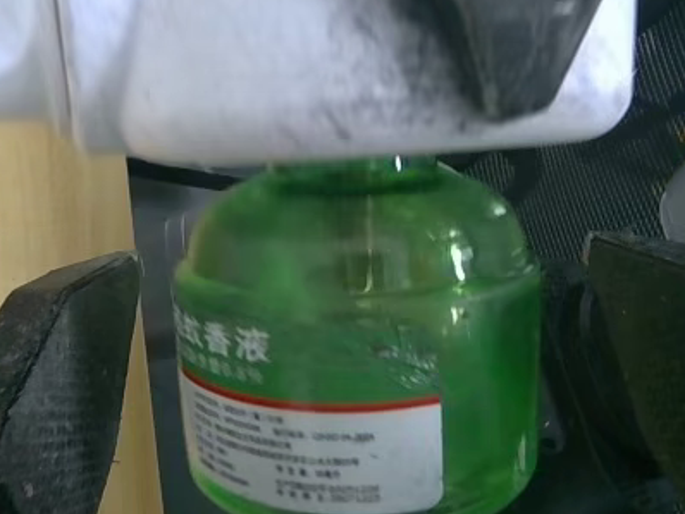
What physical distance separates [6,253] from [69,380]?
0.666 ft

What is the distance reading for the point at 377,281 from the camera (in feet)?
0.233

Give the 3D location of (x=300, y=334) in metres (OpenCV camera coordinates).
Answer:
(-0.005, 0.008, 0.073)

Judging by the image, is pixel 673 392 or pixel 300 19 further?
pixel 673 392

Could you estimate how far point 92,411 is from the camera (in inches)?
3.12

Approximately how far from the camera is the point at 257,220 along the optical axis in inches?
3.03

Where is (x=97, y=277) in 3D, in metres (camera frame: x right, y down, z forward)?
(-0.031, 0.003, 0.085)

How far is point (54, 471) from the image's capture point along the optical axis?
69mm

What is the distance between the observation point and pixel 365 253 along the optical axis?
71 mm

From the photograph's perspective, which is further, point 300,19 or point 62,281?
point 62,281

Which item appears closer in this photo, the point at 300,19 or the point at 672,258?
the point at 300,19

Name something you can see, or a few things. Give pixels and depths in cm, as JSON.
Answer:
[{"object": "bottle", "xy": [355, 353], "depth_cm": 7.3}, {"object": "heater", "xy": [281, 14], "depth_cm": 5.9}]

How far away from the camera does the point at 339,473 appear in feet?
0.262

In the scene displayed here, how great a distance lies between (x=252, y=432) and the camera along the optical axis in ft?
0.260

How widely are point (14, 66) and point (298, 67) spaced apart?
26 millimetres

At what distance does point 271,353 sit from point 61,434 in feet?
0.077

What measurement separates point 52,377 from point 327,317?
29 mm

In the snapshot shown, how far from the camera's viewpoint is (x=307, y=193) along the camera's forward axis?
0.076m
